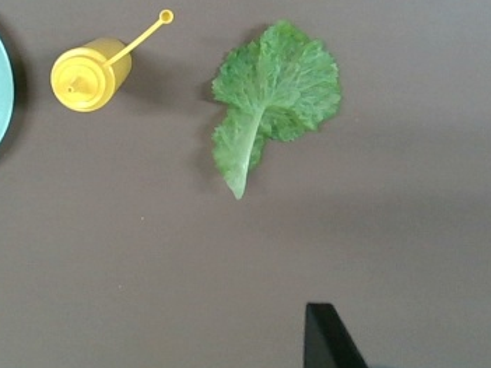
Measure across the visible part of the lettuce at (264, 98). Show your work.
Actual span: about 14.4 cm
Edge pixels: (213, 145), (323, 46)
Apparent span = sqrt((323 - 213)^2 + (145 - 46)^2) = 148 px
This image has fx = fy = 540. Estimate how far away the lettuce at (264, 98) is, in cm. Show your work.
Distance = focal length * actual span / apparent span = 540 * 14.4 / 148 = 52.5 cm
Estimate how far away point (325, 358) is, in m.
0.12
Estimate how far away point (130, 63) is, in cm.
52.5
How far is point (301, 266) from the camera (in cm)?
58.4
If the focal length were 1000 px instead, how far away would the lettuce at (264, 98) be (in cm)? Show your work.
Distance = focal length * actual span / apparent span = 1000 * 14.4 / 148 = 97.3 cm
